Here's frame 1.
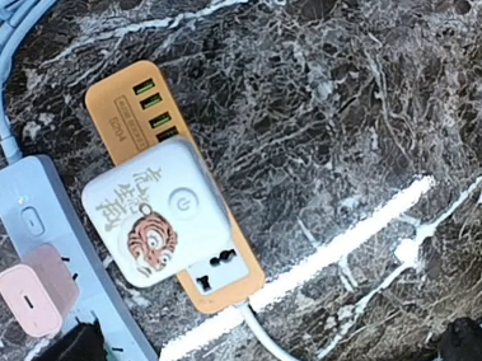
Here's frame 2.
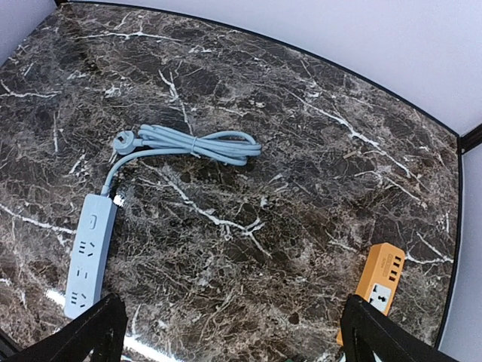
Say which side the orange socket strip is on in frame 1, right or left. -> left
